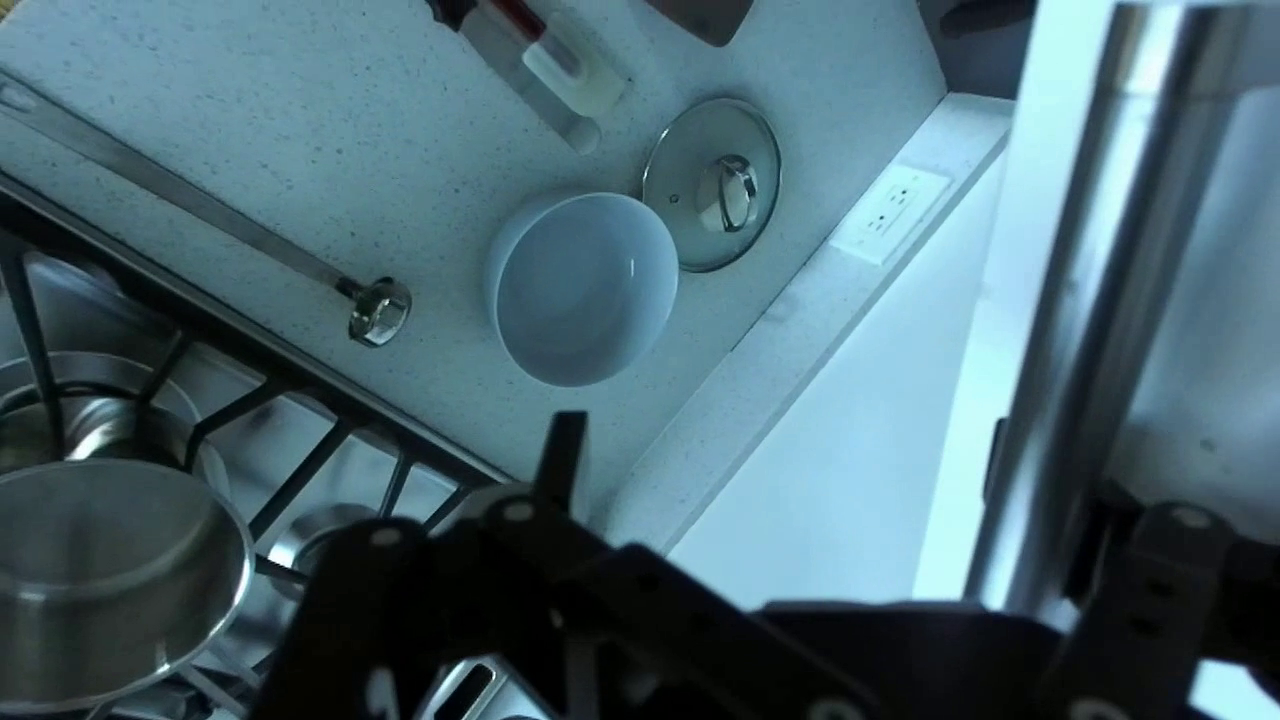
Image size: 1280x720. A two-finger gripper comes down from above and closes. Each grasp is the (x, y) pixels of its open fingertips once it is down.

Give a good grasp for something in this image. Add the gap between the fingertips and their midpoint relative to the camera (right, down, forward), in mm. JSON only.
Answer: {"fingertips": [[338, 352], [413, 265]], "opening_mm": 89, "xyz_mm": [-210, -42, 571]}

